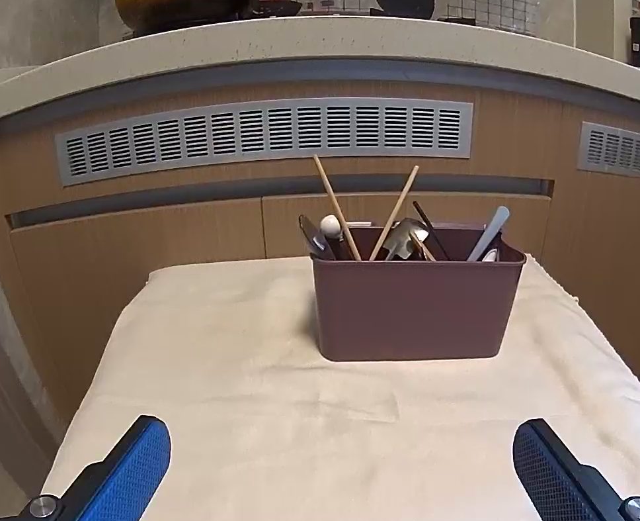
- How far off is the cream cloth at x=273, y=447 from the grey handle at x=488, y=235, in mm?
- Around 275 mm.
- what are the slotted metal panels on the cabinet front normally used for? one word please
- ventilation
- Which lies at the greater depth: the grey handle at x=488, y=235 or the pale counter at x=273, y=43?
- The pale counter.
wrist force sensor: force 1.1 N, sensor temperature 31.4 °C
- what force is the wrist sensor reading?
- the wrist sensor is reading a force of 1.1 N.
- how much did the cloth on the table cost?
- i can't tell what the cloth cost from a photo.
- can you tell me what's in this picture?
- a dark reddish-brown bin full of utensils sits on a cream cloth in front of a curved wooden counter with metal vents, with two blue and black gripper fingers at the bottom.
